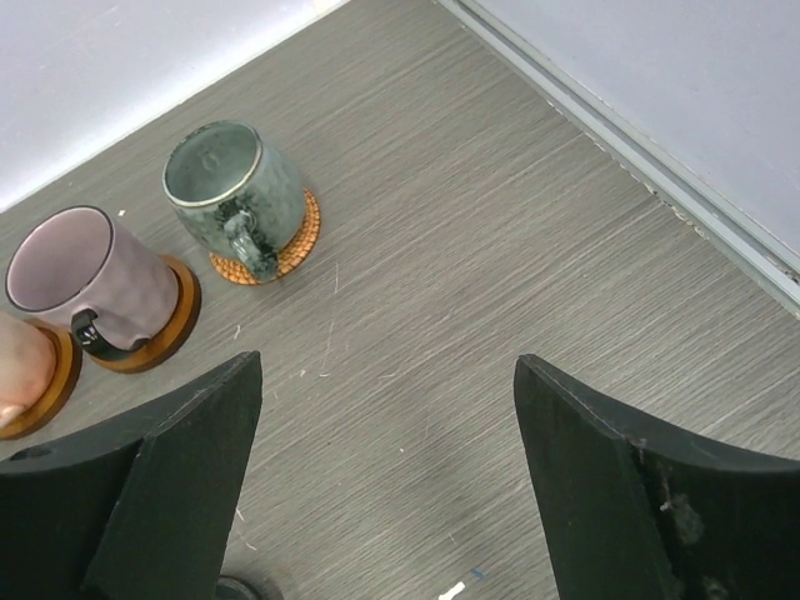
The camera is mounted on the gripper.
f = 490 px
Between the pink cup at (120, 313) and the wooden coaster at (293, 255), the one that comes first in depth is the pink cup.
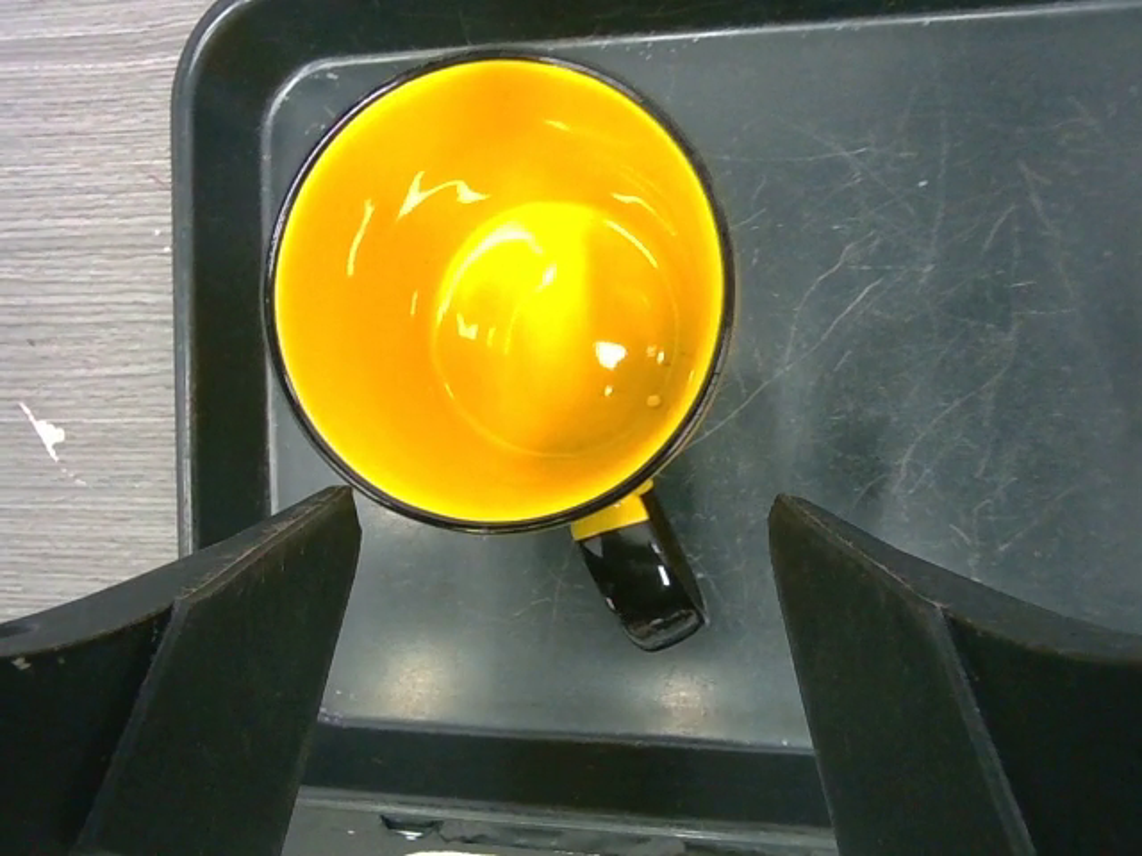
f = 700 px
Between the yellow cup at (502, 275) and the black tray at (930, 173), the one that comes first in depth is the yellow cup.
